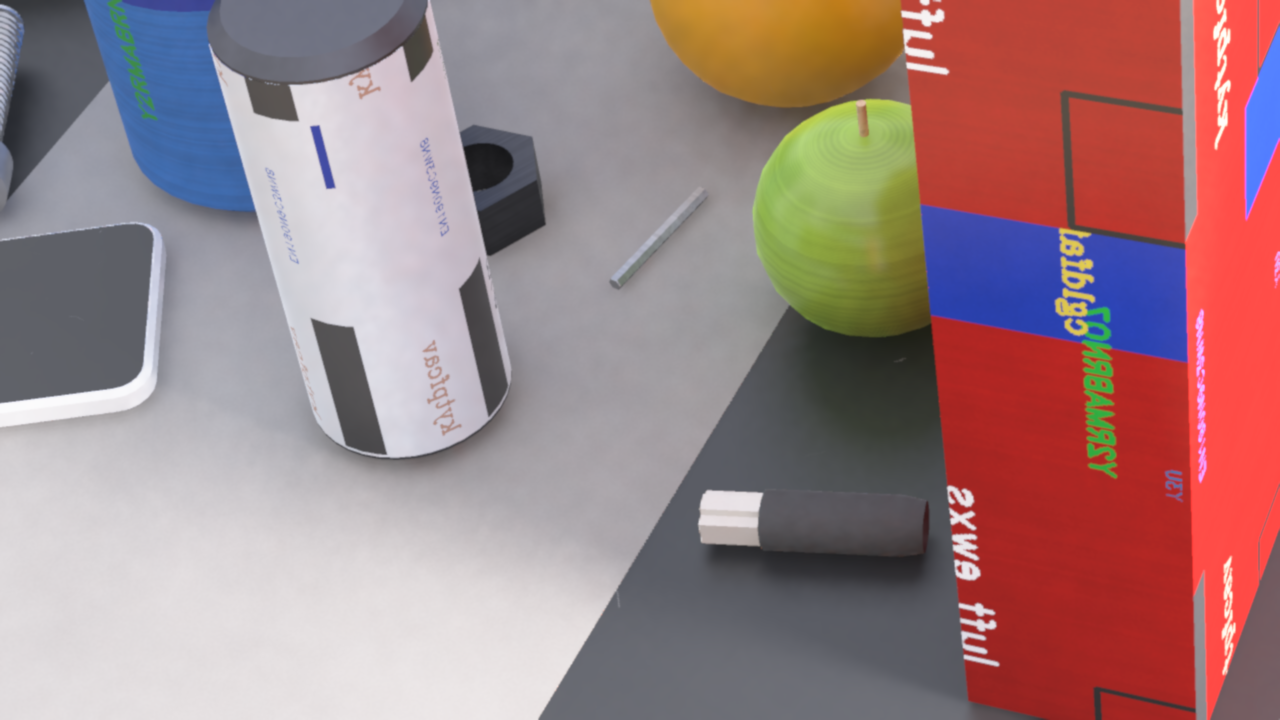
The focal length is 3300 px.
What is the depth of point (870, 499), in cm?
80.4
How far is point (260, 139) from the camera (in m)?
0.78
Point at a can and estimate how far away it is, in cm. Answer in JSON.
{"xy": [366, 217], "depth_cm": 79.1}
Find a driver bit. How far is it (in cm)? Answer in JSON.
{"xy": [658, 238], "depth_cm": 89.7}
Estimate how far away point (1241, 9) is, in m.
0.65
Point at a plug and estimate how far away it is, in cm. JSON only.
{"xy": [817, 521], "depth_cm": 80.3}
